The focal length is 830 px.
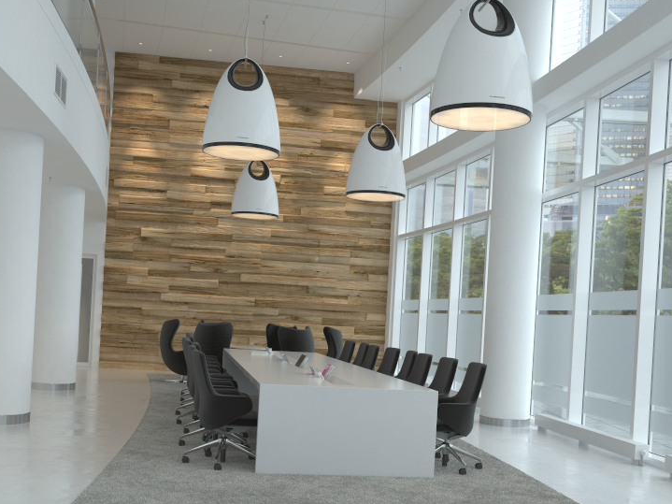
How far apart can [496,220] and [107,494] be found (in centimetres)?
713

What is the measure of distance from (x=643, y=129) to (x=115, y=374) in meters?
10.7

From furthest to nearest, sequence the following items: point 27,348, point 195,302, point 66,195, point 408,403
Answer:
point 195,302, point 66,195, point 27,348, point 408,403

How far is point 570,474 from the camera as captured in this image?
7456mm

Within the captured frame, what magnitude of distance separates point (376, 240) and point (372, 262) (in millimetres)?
483

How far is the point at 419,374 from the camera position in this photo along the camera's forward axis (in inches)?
356

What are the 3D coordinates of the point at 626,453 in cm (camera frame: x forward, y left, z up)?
(836, -296, -204)

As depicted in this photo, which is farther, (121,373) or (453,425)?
(121,373)

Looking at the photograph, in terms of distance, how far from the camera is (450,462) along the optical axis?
7.67 metres

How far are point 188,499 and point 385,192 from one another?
689 cm

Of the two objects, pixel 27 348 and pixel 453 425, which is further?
pixel 27 348

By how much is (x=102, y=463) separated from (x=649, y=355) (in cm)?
567

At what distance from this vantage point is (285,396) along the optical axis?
6.67 metres

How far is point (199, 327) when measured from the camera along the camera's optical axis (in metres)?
13.7

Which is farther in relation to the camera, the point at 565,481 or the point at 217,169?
the point at 217,169

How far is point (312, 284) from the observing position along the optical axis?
18.1m

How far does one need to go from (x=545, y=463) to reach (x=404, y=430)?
1989mm

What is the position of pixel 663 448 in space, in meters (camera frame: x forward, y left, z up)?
(8.39, -3.34, -2.00)

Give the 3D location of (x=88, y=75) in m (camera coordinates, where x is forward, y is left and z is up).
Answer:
(10.93, 3.22, 2.28)

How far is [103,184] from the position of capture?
44.3 feet

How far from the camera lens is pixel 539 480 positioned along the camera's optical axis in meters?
7.08

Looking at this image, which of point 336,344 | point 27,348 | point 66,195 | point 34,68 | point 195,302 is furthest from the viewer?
point 195,302

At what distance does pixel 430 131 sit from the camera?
55.2ft
